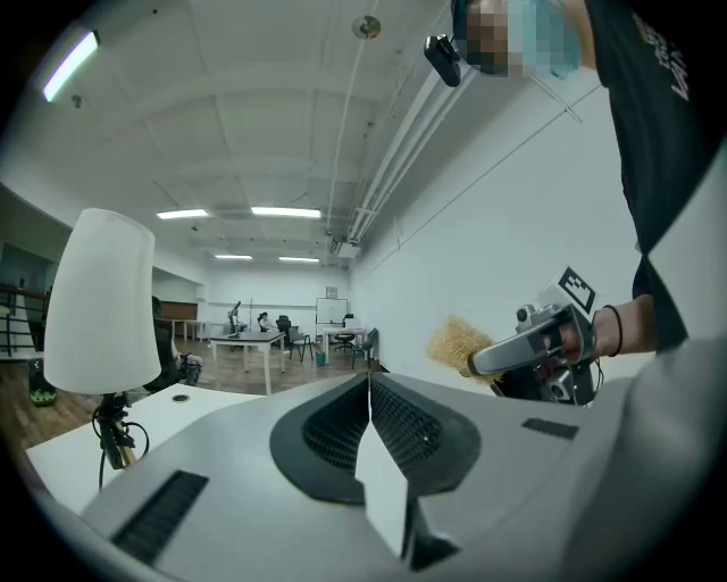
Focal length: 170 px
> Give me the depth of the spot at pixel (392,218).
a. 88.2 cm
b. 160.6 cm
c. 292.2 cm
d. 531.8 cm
c
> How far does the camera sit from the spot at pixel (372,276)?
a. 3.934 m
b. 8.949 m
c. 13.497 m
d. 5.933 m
a
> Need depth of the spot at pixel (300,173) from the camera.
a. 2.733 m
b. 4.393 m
a
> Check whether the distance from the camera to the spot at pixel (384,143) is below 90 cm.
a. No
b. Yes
a
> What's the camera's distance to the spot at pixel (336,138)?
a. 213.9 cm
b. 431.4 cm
a
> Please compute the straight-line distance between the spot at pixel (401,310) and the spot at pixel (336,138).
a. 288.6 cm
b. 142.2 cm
a
